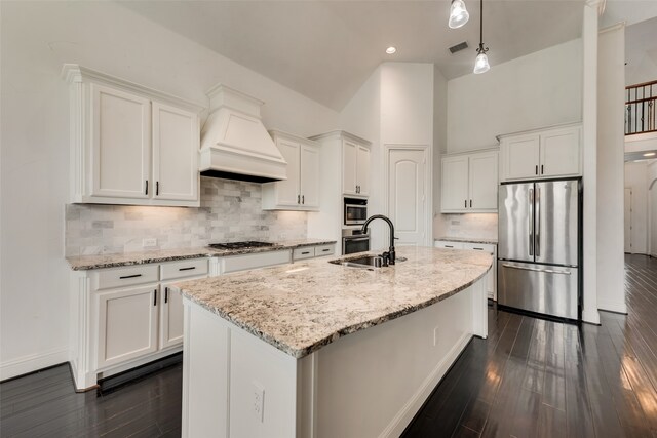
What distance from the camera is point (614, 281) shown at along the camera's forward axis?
3.65m

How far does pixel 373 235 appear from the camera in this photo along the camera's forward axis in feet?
14.8

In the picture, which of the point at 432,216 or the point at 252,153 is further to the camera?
the point at 432,216

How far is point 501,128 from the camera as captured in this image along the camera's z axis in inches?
181

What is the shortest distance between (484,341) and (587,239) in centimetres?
200

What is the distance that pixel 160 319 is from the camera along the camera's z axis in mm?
2344

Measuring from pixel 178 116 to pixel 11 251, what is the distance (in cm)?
171

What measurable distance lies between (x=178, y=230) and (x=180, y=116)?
1.19m

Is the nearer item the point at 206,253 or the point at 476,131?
the point at 206,253

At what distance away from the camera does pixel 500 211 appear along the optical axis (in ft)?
12.7

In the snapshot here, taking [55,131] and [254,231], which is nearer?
[55,131]

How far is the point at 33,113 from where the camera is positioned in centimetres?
224

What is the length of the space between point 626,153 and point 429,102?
5049 mm

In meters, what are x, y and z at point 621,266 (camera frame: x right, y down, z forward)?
(3.86, 0.62, 3.62)

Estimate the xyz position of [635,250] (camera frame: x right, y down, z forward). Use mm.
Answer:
(9660, 1000, 8633)

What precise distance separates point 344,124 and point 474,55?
2312 mm

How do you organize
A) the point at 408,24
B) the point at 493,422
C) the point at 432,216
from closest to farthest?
the point at 493,422 → the point at 408,24 → the point at 432,216

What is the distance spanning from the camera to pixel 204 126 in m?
3.22

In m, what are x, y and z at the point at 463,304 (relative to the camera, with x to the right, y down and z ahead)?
(1.28, 0.81, 2.61)

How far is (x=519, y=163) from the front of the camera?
3900 millimetres

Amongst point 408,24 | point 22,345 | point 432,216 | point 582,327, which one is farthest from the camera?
point 432,216

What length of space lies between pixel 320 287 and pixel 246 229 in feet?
8.36

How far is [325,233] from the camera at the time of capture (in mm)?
4188
